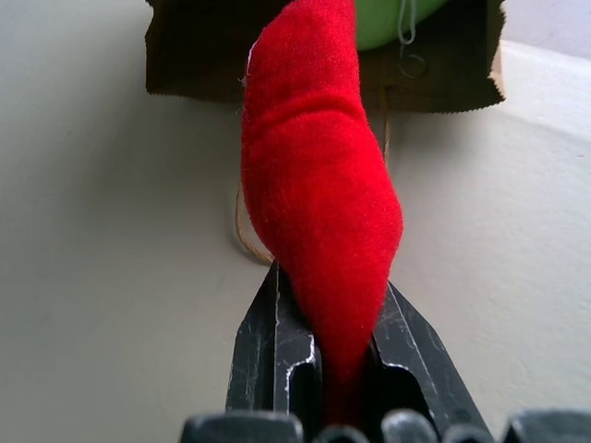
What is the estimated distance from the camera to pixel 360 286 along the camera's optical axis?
0.061 metres

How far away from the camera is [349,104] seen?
3.20 inches

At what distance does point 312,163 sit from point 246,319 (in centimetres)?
3.2

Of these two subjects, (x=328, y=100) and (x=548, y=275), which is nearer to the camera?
(x=328, y=100)

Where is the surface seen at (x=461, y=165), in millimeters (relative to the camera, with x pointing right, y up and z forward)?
(86, 28, 184)

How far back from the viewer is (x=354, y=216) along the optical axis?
0.215ft

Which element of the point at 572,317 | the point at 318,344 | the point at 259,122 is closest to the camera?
the point at 318,344

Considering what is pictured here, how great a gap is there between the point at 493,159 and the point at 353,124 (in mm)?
138

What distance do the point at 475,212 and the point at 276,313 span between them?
0.461 feet

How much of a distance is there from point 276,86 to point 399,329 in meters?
0.060

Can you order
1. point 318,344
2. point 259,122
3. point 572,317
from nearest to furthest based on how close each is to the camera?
point 318,344 → point 259,122 → point 572,317

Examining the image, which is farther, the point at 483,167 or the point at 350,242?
the point at 483,167

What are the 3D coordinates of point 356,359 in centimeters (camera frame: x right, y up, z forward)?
(1.1, -2.3, 6.0)

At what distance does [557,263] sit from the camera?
6.14 inches

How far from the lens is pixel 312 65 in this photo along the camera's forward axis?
3.32 inches

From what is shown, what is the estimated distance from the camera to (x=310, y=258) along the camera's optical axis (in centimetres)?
6.4

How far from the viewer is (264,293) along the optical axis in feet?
0.235

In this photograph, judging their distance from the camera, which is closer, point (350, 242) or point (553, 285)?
point (350, 242)

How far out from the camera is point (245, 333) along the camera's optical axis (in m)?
0.063

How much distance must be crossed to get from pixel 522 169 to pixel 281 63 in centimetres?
14.9

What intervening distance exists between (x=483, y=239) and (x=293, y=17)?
12.9 cm

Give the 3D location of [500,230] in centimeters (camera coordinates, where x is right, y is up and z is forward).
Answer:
(9.6, -0.4, 16.6)

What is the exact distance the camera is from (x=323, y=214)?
65mm
